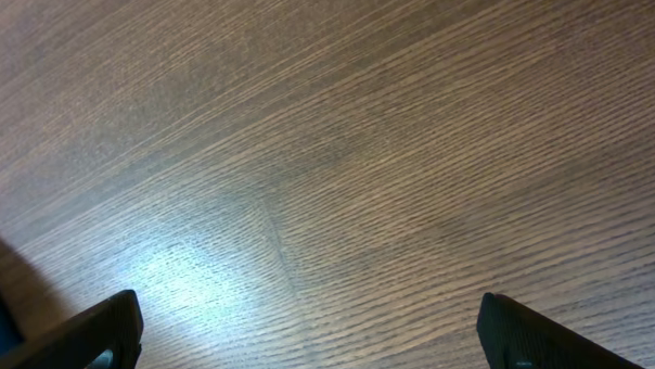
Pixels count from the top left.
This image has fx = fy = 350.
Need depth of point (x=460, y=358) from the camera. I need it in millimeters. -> 167 millimeters
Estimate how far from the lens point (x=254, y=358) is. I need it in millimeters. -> 197 millimeters
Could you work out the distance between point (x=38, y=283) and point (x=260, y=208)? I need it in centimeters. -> 18.8 centimeters
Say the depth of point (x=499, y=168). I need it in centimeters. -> 16.8 centimeters
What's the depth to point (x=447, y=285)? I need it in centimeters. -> 17.1 centimeters
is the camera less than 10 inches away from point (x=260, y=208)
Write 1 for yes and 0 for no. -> 1
